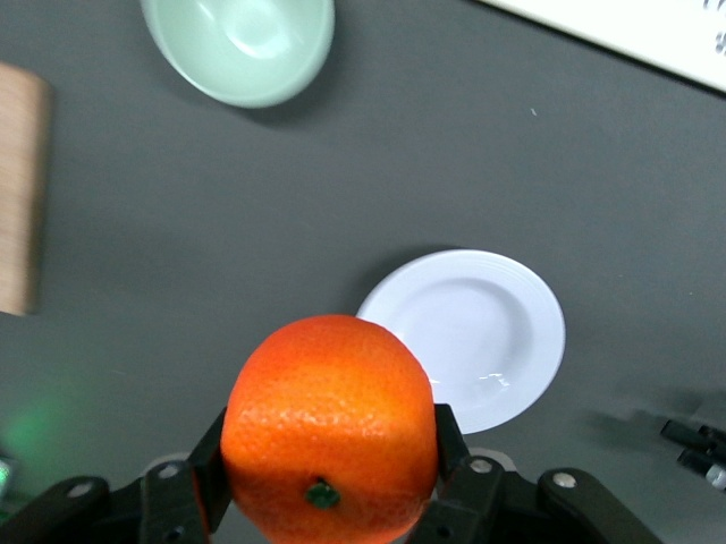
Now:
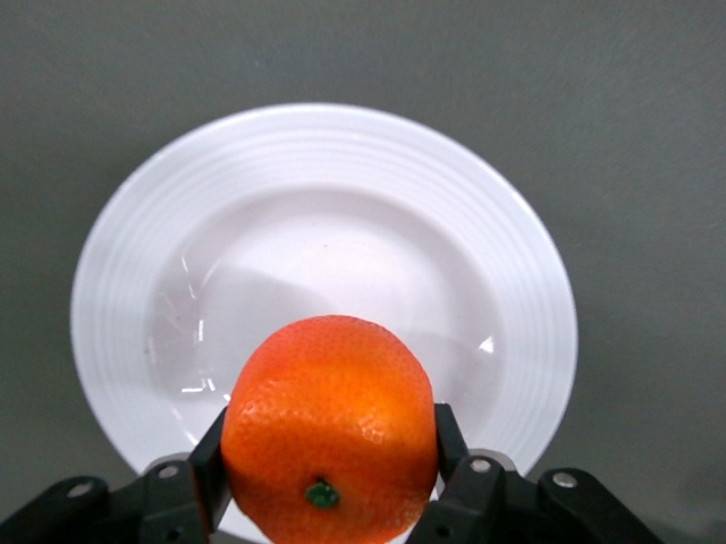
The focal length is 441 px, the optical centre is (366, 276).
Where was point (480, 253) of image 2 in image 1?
[524, 299]
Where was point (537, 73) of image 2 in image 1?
[544, 223]
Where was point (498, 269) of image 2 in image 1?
[532, 305]
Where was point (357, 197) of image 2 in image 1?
[473, 280]
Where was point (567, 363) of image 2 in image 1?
[563, 341]
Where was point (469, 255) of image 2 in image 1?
[520, 300]
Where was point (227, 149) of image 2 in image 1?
[425, 267]
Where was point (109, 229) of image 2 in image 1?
[373, 301]
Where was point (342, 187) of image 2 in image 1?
[468, 277]
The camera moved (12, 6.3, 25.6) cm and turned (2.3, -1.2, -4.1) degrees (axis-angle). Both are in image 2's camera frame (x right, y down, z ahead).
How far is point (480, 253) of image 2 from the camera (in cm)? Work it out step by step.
Match in image 1: (524, 299)
Lens distortion: small
With the camera's turn undone = (524, 299) rotated by (-2.3, 1.2, 4.1) degrees = (532, 329)
Disparity in y = 329 − 253 = 76 px
Pixels from centre = 329 − 276 = 53 px
Depth = (focal length × move down − pixels from centre × move ahead) ÷ disparity = (441 × 6.3 − 53 × 25.6) ÷ 76 = (2778.3 − 1356.8) ÷ 76 = 1421.5 ÷ 76 = 18.7 cm
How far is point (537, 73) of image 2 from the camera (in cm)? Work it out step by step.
Match in image 1: (544, 223)
Lens distortion: small
With the camera's turn undone = (544, 223) rotated by (-2.3, 1.2, 4.1) degrees = (557, 254)
Disparity in y = 254 − 73 = 181 px
Pixels from centre = 254 − 276 = -22 px
Depth = (focal length × move down − pixels from centre × move ahead) ÷ disparity = (441 × 6.3 − (-22) × 25.6) ÷ 181 = (2778.3 − (-563.2)) ÷ 181 = 3341.5 ÷ 181 = 18.5 cm
